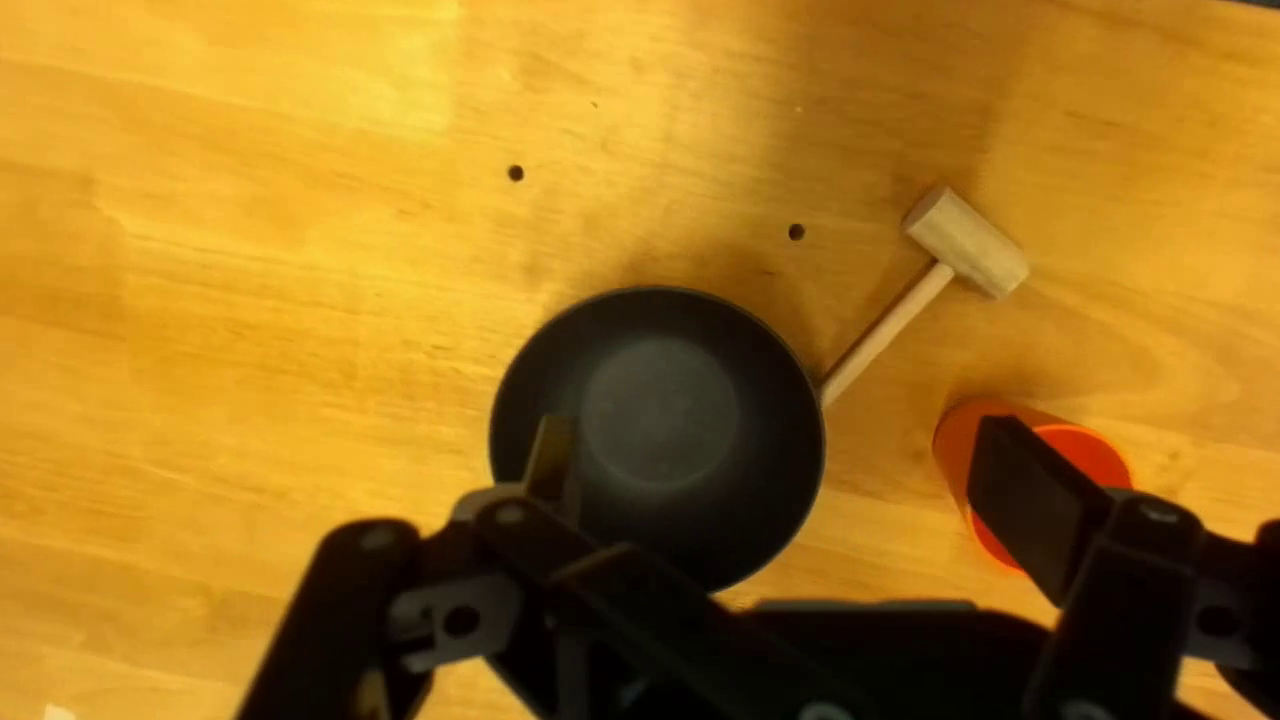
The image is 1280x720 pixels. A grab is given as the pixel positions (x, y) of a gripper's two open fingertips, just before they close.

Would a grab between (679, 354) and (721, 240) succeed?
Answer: Yes

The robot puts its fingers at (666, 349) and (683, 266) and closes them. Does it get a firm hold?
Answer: Yes

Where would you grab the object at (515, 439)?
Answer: [[702, 385], [747, 269]]

